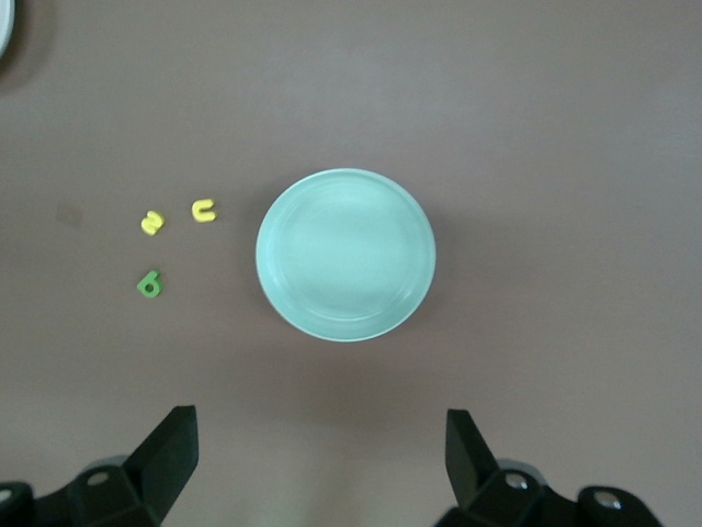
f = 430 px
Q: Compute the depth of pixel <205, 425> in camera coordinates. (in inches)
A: Approximately 22.0 in
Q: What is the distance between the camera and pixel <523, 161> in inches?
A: Approximately 18.1 in
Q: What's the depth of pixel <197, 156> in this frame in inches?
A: Approximately 18.4 in
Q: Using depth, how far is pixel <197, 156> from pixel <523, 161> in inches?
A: Approximately 14.1 in
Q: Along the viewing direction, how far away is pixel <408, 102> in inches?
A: Approximately 17.6 in
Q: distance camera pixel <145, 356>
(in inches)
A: Approximately 21.0 in
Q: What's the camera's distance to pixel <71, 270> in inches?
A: Approximately 19.9 in
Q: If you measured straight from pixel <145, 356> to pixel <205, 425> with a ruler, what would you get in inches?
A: Approximately 4.8 in
